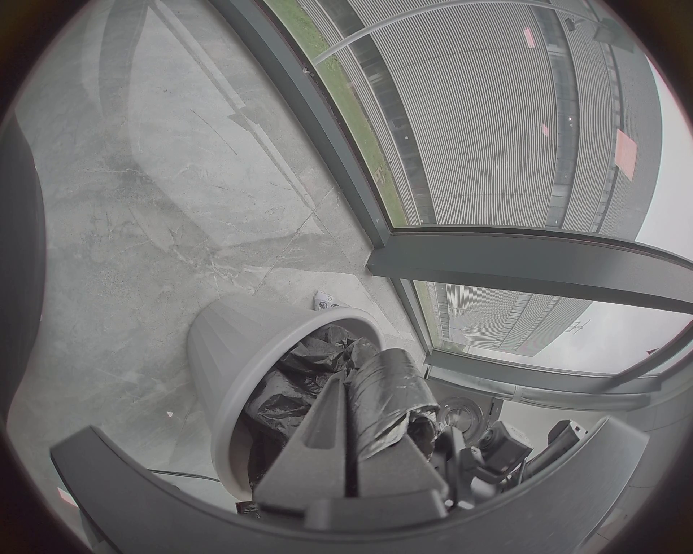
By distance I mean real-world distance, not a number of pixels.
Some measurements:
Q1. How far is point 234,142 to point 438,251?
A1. 561 mm

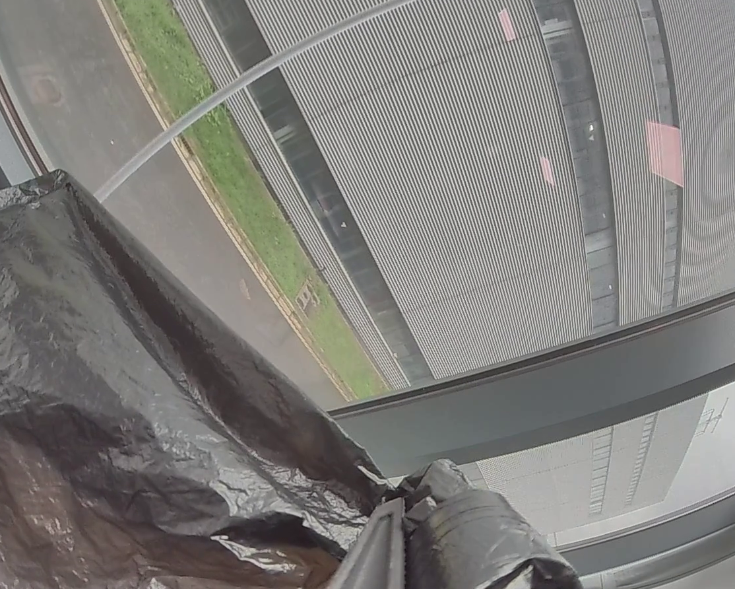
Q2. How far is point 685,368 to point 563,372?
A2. 235 mm

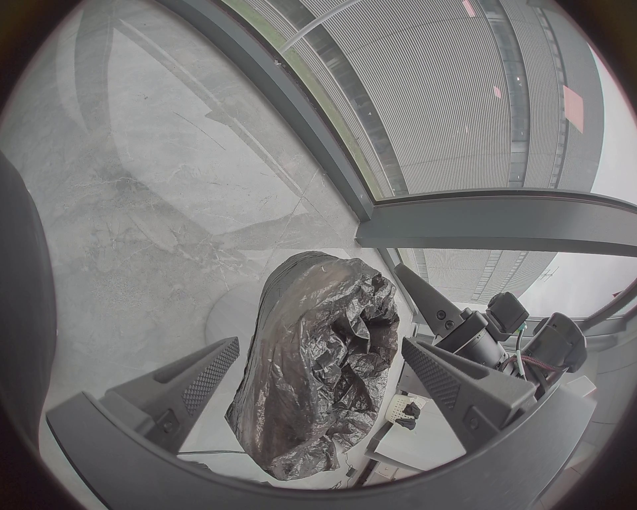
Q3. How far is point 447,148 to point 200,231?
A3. 595 mm

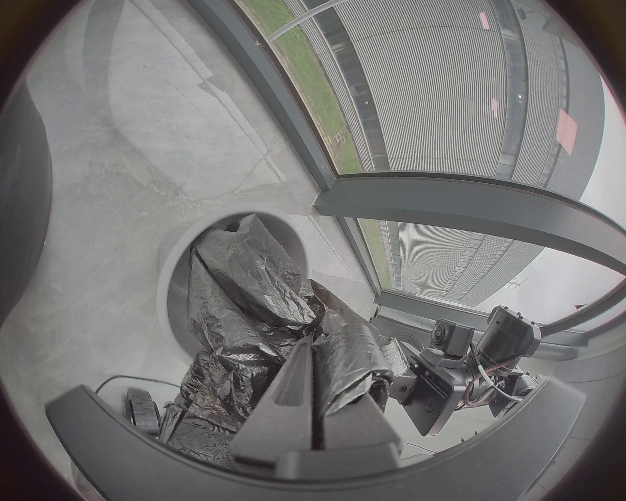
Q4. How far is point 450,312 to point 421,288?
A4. 450 mm

